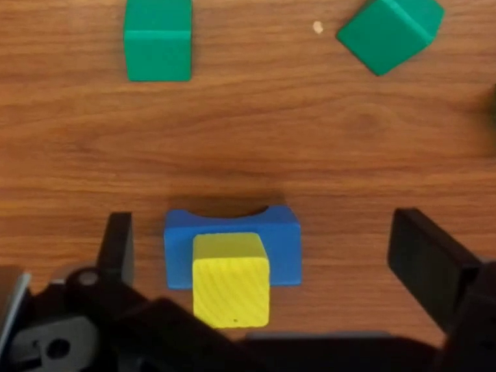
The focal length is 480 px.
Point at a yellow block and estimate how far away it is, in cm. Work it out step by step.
Pixel: (230, 264)
Opposite edges: (231, 234), (231, 327)
Apparent size = 327 - 234 = 93 px
Actual size ≈ 3.7 cm
Distance = focal length * actual size / apparent size = 480 * 3.7 / 93 = 19.1 cm
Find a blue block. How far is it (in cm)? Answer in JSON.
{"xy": [274, 224], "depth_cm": 20.7}
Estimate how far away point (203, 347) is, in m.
0.09
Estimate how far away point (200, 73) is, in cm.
22.4
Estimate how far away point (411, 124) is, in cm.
22.7
